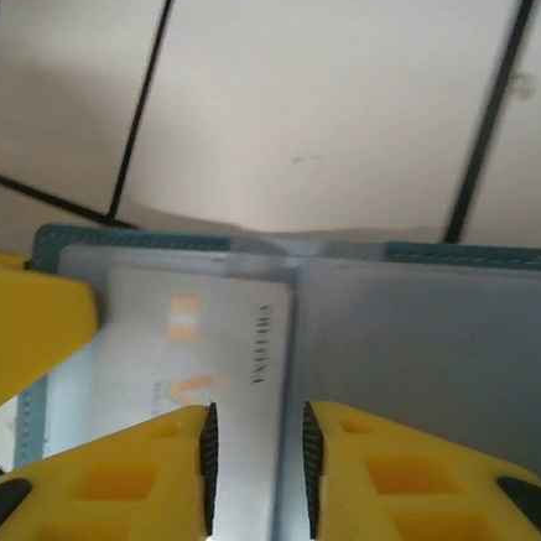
- fingertip move to the teal card holder @ x=473, y=355 (L/R, U/D, F/B): Right: 4 cm / up: 1 cm / forward: 1 cm.
- the pale card @ x=193, y=344 left/right of gripper: Left.
- forward gap from the fingertips along the tool axis to the pale card @ x=193, y=344: 3 cm.
